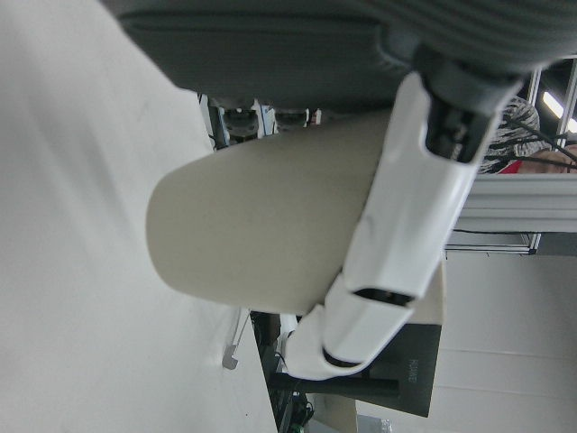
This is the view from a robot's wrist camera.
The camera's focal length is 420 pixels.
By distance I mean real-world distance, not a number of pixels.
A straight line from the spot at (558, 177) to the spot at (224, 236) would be 17.8 inches long.
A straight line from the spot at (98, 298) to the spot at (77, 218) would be 2.7 inches long.
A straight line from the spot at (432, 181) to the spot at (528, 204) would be 17.0 inches long.
